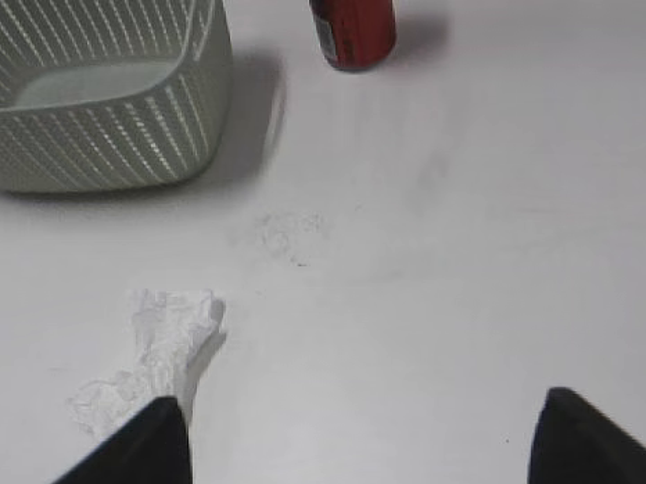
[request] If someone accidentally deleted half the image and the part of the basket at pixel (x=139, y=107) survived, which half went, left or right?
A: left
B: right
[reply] B
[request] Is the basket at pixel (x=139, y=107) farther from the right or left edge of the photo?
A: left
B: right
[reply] B
